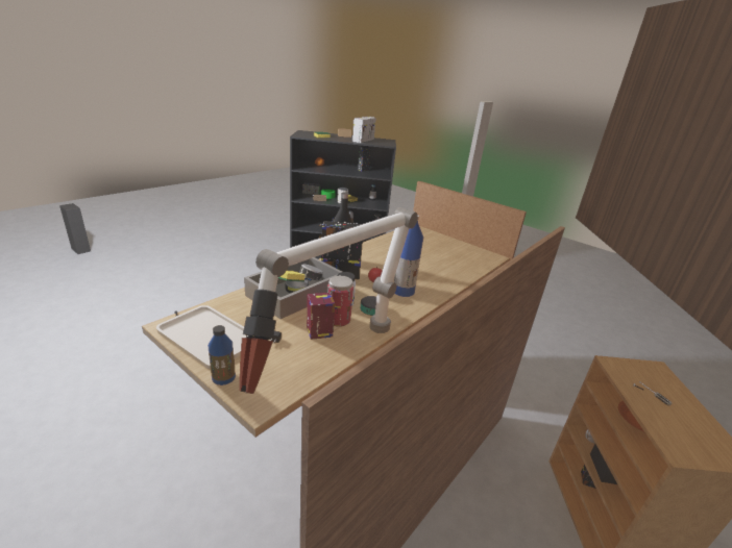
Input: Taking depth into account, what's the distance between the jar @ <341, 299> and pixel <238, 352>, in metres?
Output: The distance is about 0.35 m.
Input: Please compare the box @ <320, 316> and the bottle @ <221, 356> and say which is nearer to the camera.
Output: The bottle is nearer the lens.
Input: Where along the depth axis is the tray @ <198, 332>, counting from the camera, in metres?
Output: It's roughly 1.27 m from the lens.
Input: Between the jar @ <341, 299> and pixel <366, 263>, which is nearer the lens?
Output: The jar @ <341, 299> is closest.
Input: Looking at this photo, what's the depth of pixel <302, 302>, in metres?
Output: Looks like 1.42 m.
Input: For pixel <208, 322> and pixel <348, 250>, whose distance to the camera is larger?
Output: Pixel <348, 250> is further away.
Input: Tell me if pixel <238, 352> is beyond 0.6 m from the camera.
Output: Yes
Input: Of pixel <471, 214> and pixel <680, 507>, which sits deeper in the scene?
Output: Pixel <471, 214> is farther.
